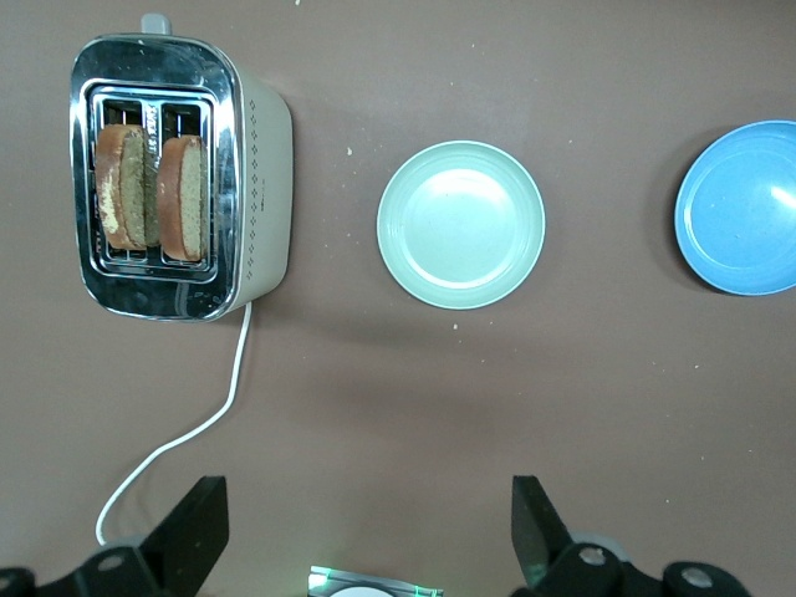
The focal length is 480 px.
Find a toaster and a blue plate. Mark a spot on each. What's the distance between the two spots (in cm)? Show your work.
Toaster: pixel (263, 162), depth ≈ 47.4 cm
Blue plate: pixel (746, 205), depth ≈ 56.4 cm
Difference across the image ≈ 54.5 cm
Depth difference = 56.4 − 47.4 = 9.0 cm
Straight-line distance = √(difference across the image² + depth difference²) = √(54.5² + 9.0²) = 55.2 cm
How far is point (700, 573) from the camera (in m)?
0.094
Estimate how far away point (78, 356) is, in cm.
65.6
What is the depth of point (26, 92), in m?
0.592
